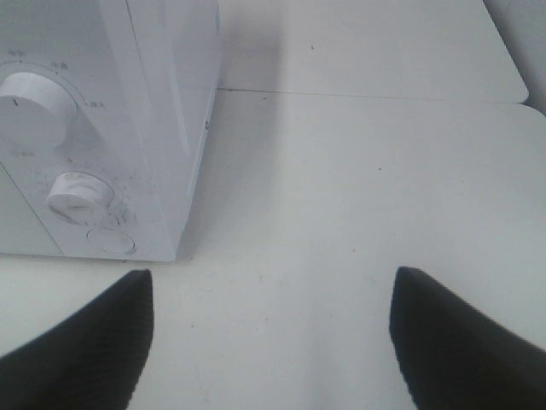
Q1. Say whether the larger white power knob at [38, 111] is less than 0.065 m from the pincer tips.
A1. no

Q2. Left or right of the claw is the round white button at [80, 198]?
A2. left

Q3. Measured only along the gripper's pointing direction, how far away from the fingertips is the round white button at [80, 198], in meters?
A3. 0.147

